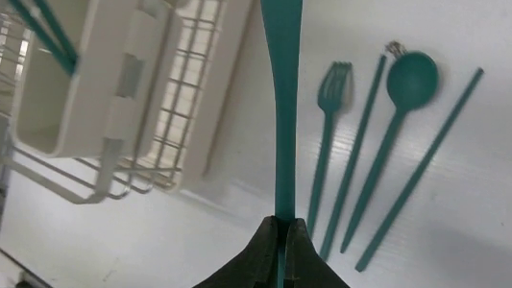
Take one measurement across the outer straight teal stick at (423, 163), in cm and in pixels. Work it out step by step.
Real size ≈ 18.9 cm
Edges: (358, 271), (481, 69)
Apparent size = √((481 − 358)² + (271 − 69)²) = 237 px
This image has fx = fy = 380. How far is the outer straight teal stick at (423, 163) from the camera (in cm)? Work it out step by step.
Depth = focal length × real size ÷ apparent size = 380 × 18.9 ÷ 237 = 30.3 cm
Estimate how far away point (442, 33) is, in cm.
30.1
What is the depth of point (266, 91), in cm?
37.5
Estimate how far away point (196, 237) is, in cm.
40.9
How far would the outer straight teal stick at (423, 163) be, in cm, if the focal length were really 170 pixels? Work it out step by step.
Depth = focal length × real size ÷ apparent size = 170 × 18.9 ÷ 237 = 13.6 cm
